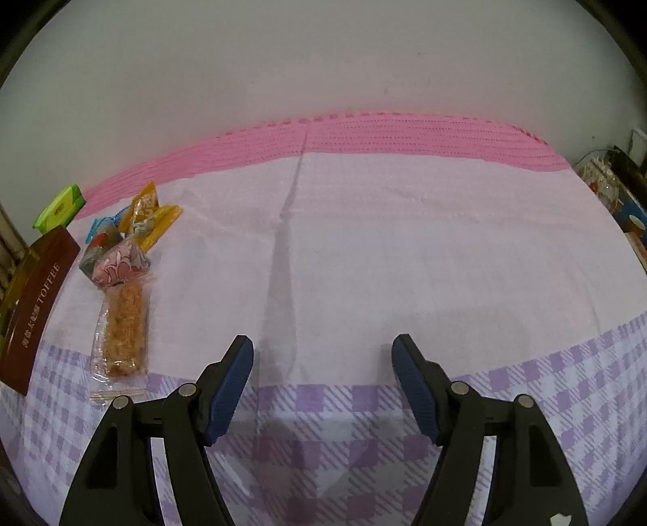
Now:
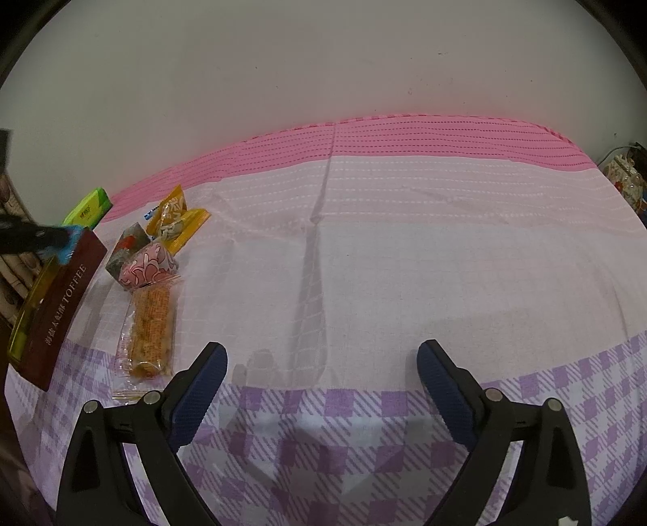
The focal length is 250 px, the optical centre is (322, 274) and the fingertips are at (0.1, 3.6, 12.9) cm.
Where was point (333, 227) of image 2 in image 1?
[303, 223]
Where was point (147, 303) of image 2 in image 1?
[120, 302]
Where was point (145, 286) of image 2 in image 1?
[118, 284]
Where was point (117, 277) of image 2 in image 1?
[91, 275]
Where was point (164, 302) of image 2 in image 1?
[137, 301]
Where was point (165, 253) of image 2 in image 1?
[138, 251]
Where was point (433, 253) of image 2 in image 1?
[402, 250]
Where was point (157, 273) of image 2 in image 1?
[129, 271]
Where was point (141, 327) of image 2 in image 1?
[114, 326]
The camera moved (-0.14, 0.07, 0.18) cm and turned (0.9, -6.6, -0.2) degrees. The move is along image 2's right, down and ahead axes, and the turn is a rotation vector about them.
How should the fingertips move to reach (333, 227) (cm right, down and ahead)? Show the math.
Match in image 1: (303, 223)
Lens distortion: small
Without the rotation = (303, 223) rotated by (-0.9, 6.6, 0.2) degrees = (332, 227)
Parallax in x = 332 - 333 = -1 px, too small to triangulate
Depth by eye: about 18.4 cm
Right of the camera = (x - centre x) * depth / focal length = (333 - 322) * 18.4 / 250 = 0.8 cm
Down from the camera = (y - centre y) * depth / focal length = (227 - 274) * 18.4 / 250 = -3.5 cm
Offset = (right, down, depth) - fingertips = (0.8, -3.5, 18.4) - (0.1, 3.6, 12.9) = (0.7, -7.1, 5.5) cm
Between the fingers? no
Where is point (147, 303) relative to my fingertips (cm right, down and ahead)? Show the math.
Match in image 1: (120, 302)
Lens distortion: too large to triangulate
Depth by eye: about 15.0 cm
Right of the camera: about -12.9 cm
Down from the camera: about 2.2 cm
Offset = (right, down, depth) - fingertips = (-12.9, 2.2, 15.0) - (0.1, 3.6, 12.9) = (-13.0, -1.4, 2.1) cm
Between the fingers? no
